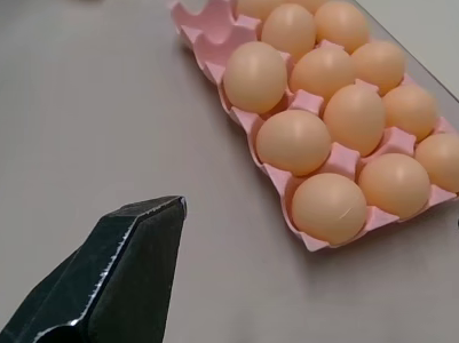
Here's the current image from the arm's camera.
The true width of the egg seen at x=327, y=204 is 0.04 meters.
